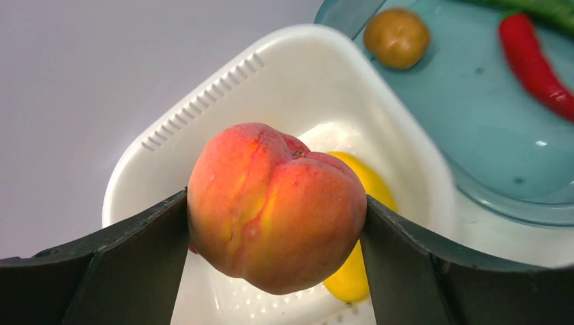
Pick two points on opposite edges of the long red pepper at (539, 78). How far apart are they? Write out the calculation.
Real size ~ 12.2 cm
Opposite edges: (505, 17), (561, 116)
Size in the image = sqrt((561 - 505)**2 + (116 - 17)**2) = 114 px
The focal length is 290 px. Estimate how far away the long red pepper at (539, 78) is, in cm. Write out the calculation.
Distance = focal length * real size / size in the image = 290 * 12.2 / 114 = 31.0 cm
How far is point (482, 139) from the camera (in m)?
0.31
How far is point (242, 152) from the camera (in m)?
0.11
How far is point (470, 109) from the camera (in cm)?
32.8
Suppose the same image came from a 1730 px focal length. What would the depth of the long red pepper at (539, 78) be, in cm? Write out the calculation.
Distance = focal length * real size / size in the image = 1730 * 12.2 / 114 = 185.1 cm
